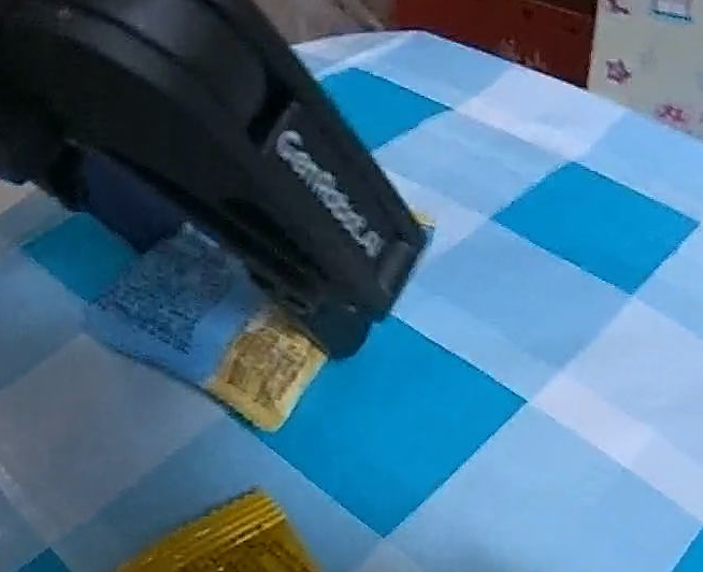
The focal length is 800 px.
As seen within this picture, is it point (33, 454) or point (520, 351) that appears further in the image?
point (520, 351)

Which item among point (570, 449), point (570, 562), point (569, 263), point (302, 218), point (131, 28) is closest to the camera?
point (131, 28)

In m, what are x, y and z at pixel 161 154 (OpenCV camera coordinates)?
(-0.027, -0.020, 0.116)

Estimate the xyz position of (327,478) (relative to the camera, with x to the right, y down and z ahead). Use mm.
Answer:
(-5, 45, 184)

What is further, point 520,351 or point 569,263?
point 569,263

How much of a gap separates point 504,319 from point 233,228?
0.103m

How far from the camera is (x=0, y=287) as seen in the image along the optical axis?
0.242 metres

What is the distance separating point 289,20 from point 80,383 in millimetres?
598

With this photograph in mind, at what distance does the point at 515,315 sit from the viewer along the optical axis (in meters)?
0.226

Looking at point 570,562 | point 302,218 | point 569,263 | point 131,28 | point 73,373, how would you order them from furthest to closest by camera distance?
point 569,263 → point 73,373 → point 570,562 → point 302,218 → point 131,28

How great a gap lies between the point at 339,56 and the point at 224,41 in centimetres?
26.5

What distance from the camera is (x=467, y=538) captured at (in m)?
0.172

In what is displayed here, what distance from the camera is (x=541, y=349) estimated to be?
21.6 cm

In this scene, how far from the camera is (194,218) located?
0.149 m

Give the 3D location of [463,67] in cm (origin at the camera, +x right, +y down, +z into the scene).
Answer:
(5.0, -9.8, 34.4)

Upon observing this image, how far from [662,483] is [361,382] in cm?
8.1

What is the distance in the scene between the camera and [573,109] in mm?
316

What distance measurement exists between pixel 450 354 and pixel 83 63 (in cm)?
14.0

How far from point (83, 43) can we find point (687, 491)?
16.4 centimetres

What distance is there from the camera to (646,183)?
27.8cm

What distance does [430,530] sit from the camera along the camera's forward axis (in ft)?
0.568

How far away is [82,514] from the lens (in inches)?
6.98
